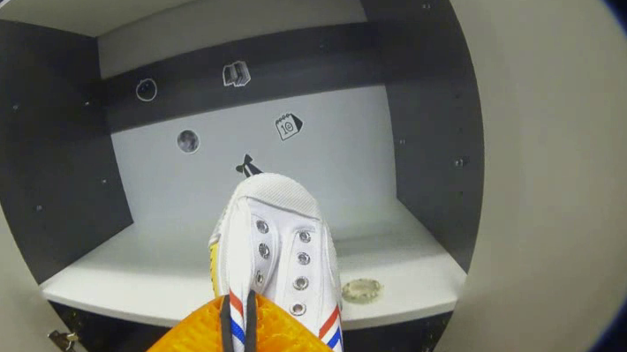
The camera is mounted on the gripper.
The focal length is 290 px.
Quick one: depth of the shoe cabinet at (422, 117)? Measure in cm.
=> ~31.6 cm
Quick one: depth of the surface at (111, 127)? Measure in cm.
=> ~41.6 cm
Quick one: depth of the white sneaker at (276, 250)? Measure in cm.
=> ~15.8 cm
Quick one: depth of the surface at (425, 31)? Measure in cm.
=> ~23.1 cm
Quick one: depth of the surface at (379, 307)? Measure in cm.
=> ~22.1 cm
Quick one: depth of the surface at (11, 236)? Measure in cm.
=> ~17.7 cm
